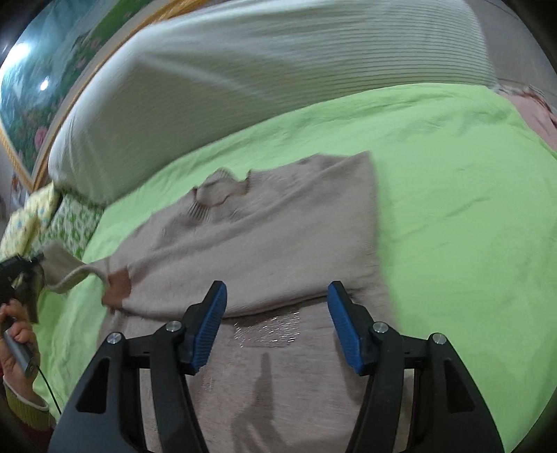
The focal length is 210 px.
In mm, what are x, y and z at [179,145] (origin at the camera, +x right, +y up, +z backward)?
(-213, 190, -409)

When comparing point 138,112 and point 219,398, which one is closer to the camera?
point 219,398

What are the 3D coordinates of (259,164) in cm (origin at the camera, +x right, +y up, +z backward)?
(-2.9, 11.2, -34.5)

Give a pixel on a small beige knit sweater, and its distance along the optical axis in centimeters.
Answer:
[279,237], 22.7 centimeters

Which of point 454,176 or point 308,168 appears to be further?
point 308,168

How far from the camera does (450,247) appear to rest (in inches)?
5.47

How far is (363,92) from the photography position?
0.320m

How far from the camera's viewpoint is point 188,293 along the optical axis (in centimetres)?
23.8

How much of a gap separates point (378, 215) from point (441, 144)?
16.9 cm

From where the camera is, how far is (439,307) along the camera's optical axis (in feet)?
0.382

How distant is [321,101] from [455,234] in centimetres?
32.9

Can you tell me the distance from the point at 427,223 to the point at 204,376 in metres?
0.250

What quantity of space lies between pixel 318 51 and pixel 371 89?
12.6cm

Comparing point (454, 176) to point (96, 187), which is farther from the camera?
point (96, 187)

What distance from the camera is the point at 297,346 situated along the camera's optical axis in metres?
0.150

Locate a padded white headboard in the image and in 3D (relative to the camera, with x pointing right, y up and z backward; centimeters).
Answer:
(244, 63), at (-5.8, 29.6, -28.8)

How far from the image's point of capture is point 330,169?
9.46 inches

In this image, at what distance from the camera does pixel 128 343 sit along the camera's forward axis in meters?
0.066

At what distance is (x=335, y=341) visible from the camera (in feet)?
0.449

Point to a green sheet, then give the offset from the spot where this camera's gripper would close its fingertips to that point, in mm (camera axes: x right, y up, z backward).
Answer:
[453,209], offset (172, 59, -29)
